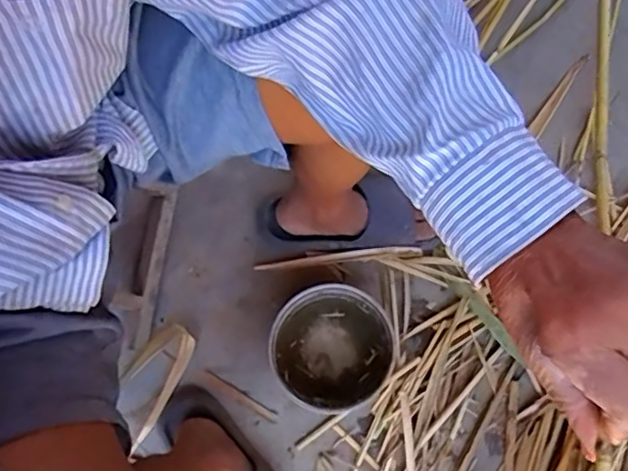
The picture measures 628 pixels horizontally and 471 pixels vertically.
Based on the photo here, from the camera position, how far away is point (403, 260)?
2.740 ft

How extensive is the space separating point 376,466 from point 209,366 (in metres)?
0.27

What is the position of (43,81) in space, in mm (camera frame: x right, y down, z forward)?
(-147, -84, 327)

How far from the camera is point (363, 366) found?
776 mm

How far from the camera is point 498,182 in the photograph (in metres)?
0.31

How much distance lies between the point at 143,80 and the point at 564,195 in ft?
1.09

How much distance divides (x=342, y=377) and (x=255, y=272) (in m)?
0.20

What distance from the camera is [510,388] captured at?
78.7 cm

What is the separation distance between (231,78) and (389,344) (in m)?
0.45

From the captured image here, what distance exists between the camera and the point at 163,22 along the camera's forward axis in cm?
43.0

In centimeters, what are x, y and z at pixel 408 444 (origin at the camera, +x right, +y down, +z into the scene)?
(12.6, 27.8, 76.4)

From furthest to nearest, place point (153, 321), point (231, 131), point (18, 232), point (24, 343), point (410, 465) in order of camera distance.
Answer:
1. point (153, 321)
2. point (410, 465)
3. point (231, 131)
4. point (24, 343)
5. point (18, 232)

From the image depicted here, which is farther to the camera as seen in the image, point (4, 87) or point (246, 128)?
point (246, 128)

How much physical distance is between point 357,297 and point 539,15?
59.6 centimetres

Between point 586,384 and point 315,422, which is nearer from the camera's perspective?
point 586,384

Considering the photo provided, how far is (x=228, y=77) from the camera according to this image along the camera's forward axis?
44.2 centimetres

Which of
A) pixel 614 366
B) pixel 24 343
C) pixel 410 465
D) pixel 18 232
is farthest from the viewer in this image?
pixel 410 465

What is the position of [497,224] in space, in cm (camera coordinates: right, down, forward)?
(9.8, -0.6, 30.3)

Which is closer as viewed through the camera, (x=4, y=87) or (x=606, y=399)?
(x=606, y=399)

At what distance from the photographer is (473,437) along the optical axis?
0.78 meters

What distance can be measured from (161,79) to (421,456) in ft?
1.93

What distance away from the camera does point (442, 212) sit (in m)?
0.32

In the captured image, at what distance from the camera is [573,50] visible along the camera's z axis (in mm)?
942
